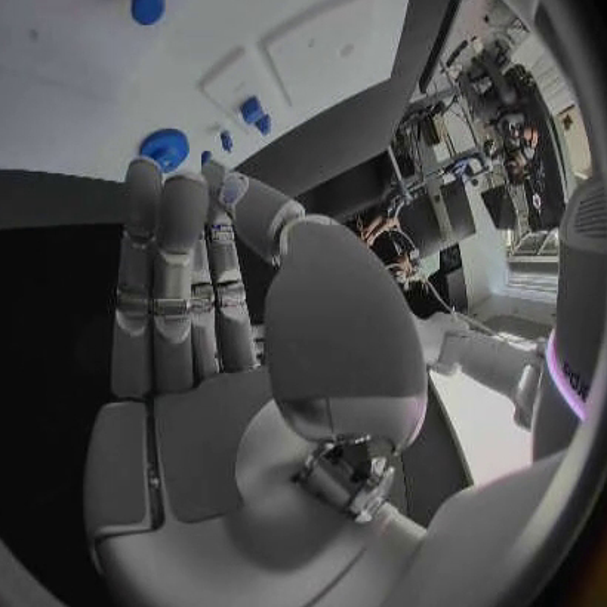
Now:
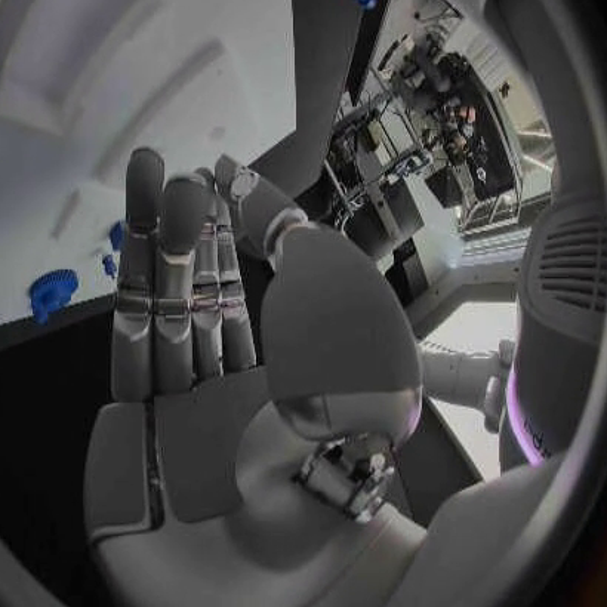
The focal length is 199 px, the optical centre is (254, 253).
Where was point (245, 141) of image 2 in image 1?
[356, 68]
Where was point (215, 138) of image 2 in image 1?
[344, 54]
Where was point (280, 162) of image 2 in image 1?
[368, 107]
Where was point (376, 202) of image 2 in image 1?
[433, 195]
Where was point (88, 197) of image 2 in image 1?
[246, 52]
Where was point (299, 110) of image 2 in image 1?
[397, 59]
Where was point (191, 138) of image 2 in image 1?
[329, 44]
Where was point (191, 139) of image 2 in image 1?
[329, 45]
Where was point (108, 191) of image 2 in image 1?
[261, 56]
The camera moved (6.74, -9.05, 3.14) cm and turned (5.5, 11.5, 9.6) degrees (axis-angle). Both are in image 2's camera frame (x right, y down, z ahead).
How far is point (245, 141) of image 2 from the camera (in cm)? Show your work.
In image 1: (356, 68)
Lens distortion: too large to triangulate
Depth ≈ 20.1 cm
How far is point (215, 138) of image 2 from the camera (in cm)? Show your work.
In image 1: (344, 54)
Lens distortion: too large to triangulate
Depth ≈ 16.8 cm
